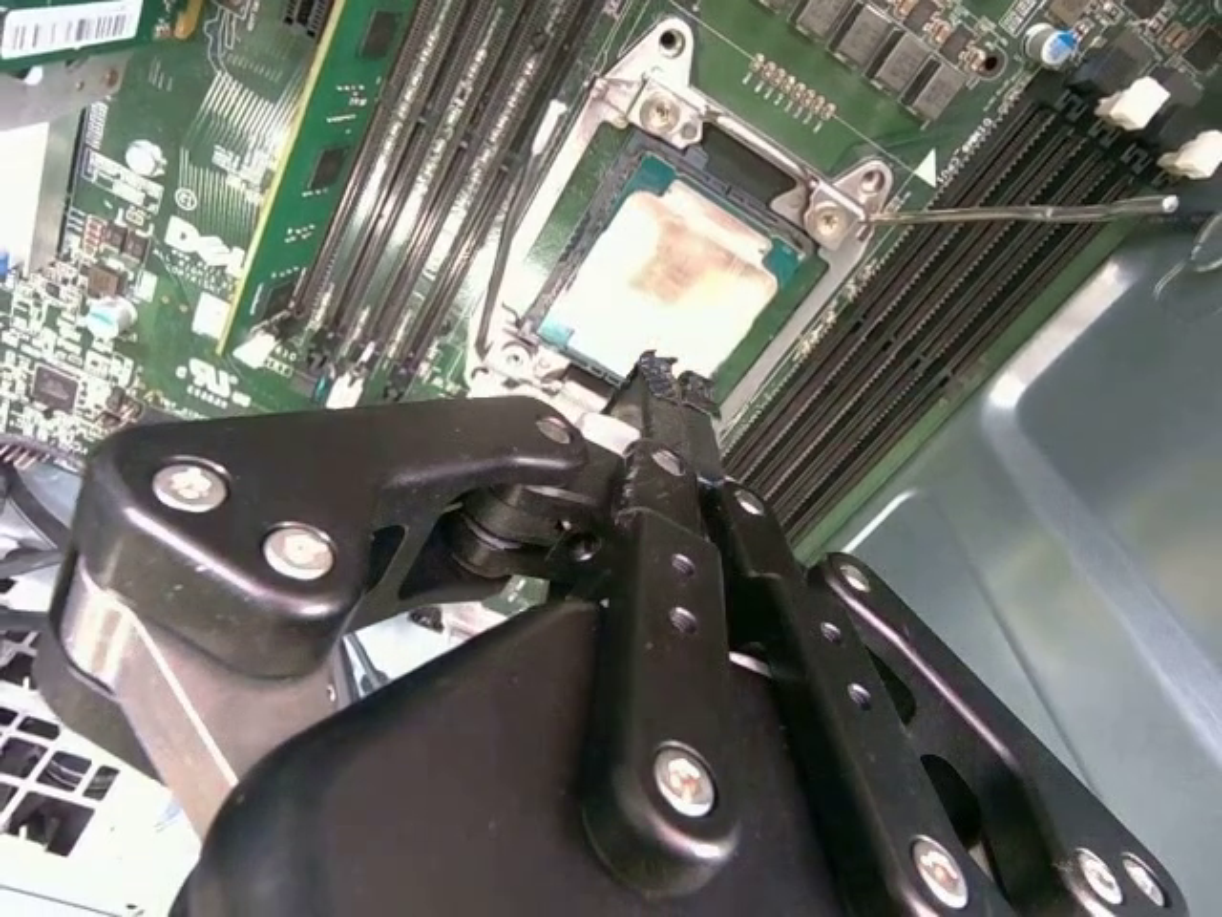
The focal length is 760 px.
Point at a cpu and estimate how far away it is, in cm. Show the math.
Pixel: (659, 287)
Endpoints: (612, 371), (725, 212)
Span in pixels = √((725 − 612)² + (371 − 212)²) = 195 px
Actual span ≈ 4.8 cm
Depth = focal length × actual span / span in pixels = 760 × 4.8 / 195 = 18.7 cm
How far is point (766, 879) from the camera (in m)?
0.065
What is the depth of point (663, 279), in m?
0.182
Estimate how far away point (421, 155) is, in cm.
17.2
